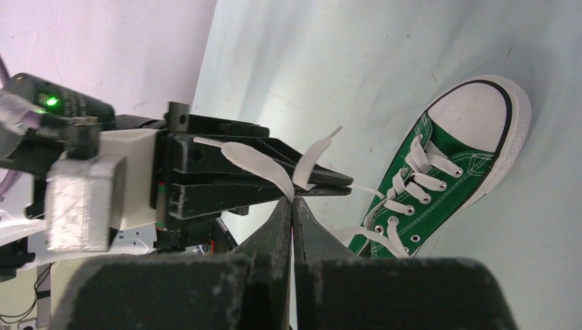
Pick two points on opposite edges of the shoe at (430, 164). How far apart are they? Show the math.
True size ≈ 8.6 cm
Opposite edges: (402, 144), (478, 198)
Size in the image = √((478 − 402)² + (198 − 144)²) = 93 px
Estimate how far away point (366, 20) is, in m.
0.37
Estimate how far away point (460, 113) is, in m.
0.25
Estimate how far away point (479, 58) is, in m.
0.28
